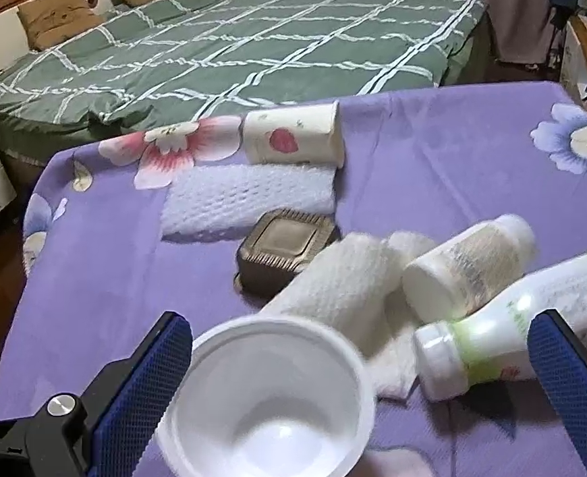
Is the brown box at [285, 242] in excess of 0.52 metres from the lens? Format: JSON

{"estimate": false}

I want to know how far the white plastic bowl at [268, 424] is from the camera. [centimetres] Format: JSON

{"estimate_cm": 20.9}

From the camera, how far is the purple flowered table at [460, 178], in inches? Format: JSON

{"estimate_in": 13.6}

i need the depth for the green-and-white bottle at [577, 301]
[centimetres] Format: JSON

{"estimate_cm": 17.3}

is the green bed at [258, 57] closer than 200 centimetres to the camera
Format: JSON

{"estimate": true}

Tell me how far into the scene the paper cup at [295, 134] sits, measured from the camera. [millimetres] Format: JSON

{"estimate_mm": 346}

